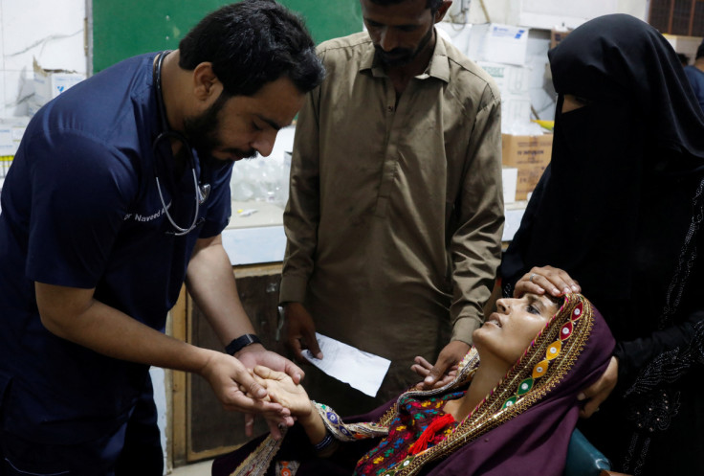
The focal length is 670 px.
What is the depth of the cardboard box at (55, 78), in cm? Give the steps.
Edge pixels: (33, 78), (85, 78)
Real span ≈ 22.3 cm
Span in pixels = 85 − 33 = 52 px
Depth = focal length × real span / span in pixels = 670 × 22.3 / 52 = 287.3 cm
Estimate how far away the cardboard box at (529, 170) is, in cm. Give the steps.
Edge pixels: (524, 135), (524, 200)
Real span ≈ 34.6 cm
Span in pixels = 200 − 135 = 65 px
Depth = focal length × real span / span in pixels = 670 × 34.6 / 65 = 356.6 cm
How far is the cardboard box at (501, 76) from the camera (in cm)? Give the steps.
Edge pixels: (477, 63), (528, 70)
Real span ≈ 30.6 cm
Span in pixels = √((528 − 477)² + (70 − 63)²) = 51 px
Depth = focal length × real span / span in pixels = 670 × 30.6 / 51 = 402.0 cm
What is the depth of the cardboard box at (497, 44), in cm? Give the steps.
Edge pixels: (468, 40), (526, 47)
Real span ≈ 34.0 cm
Span in pixels = √((526 − 468)² + (47 − 40)²) = 58 px
Depth = focal length × real span / span in pixels = 670 × 34.0 / 58 = 392.8 cm
